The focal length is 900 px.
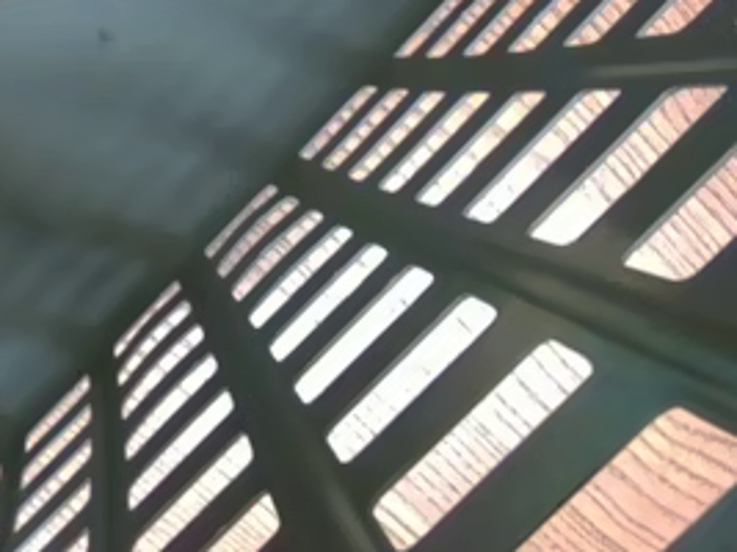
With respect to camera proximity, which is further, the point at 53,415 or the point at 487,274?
the point at 53,415

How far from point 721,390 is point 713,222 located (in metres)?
0.023

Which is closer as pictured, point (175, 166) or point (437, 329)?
point (437, 329)

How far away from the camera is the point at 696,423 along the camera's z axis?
72 millimetres

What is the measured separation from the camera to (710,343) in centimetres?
7.8

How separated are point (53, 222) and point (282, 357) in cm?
13.0

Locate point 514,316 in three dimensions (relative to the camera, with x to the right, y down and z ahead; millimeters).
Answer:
(16, 5, 105)

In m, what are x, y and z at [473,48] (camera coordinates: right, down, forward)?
(0.021, -0.047, 0.198)

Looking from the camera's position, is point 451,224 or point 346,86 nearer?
point 451,224

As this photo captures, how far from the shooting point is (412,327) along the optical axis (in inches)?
4.80

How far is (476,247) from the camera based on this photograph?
0.412ft

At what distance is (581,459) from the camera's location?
7.8cm

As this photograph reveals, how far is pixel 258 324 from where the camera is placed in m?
0.170

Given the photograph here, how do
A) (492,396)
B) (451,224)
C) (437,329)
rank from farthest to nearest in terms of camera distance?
(451,224) > (437,329) > (492,396)

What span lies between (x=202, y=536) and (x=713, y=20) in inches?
3.77

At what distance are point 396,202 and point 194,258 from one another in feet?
0.327

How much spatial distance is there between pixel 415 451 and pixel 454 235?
0.143ft

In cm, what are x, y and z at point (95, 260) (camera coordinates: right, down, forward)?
(-7.9, -0.4, 25.4)

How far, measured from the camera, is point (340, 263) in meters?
0.162

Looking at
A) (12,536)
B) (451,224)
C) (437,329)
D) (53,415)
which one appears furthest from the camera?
(53,415)

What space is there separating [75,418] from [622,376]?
6.65 inches

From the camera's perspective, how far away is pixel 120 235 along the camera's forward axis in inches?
10.02

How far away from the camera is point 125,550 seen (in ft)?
0.445
